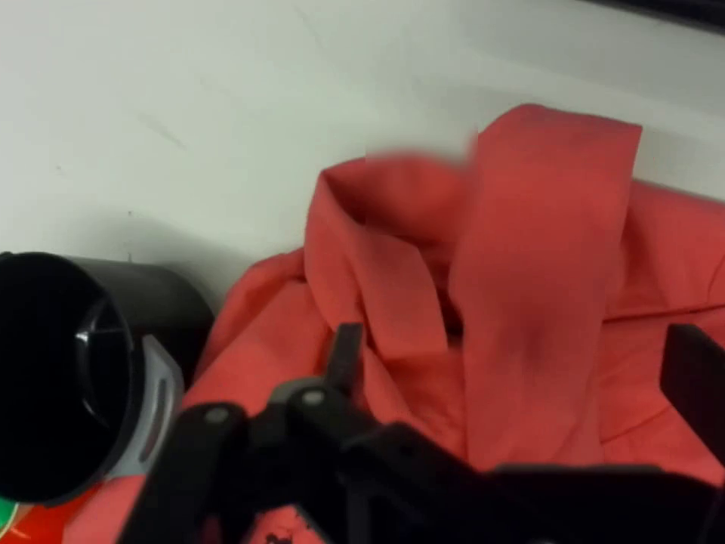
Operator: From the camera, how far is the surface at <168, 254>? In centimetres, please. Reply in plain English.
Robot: The distance from the camera to the surface at <168, 254> is 34 centimetres.
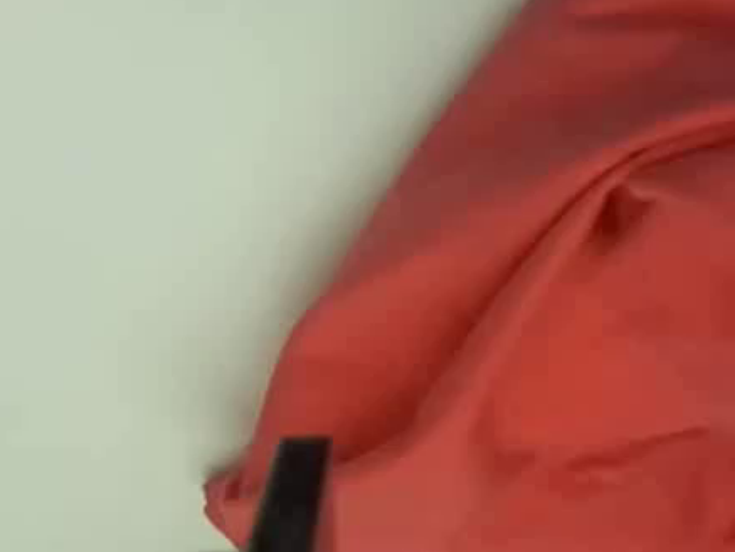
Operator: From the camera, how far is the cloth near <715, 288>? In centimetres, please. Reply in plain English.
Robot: The distance from the camera to the cloth near <715, 288> is 32 centimetres.
